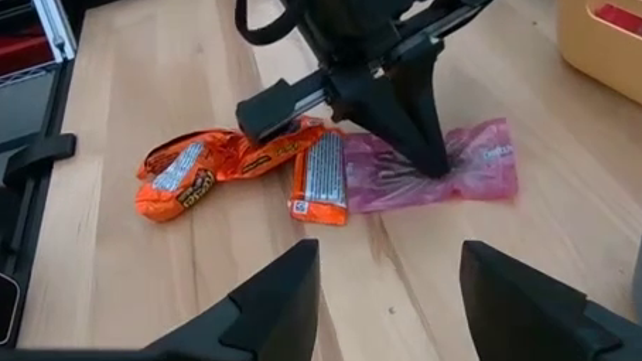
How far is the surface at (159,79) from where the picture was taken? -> roughly 44.7cm
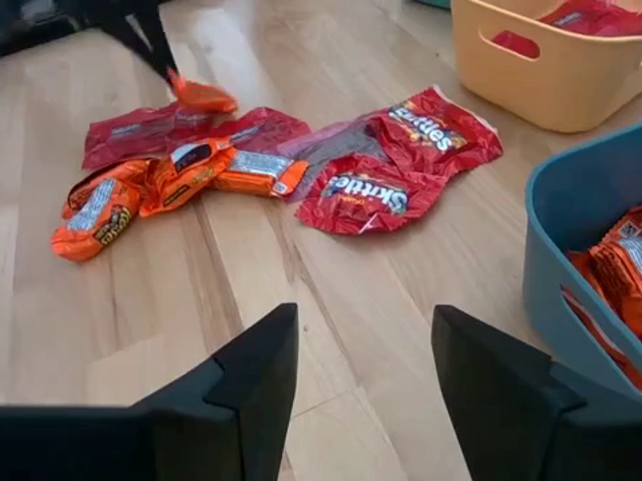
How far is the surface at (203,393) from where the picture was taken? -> roughly 6.2cm
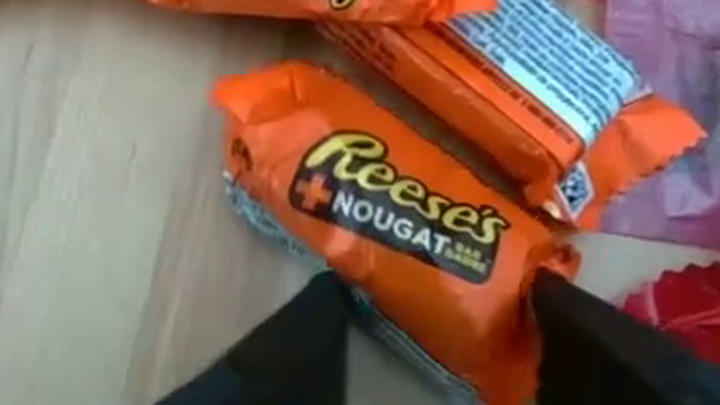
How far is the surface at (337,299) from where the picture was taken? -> roughly 9.5cm
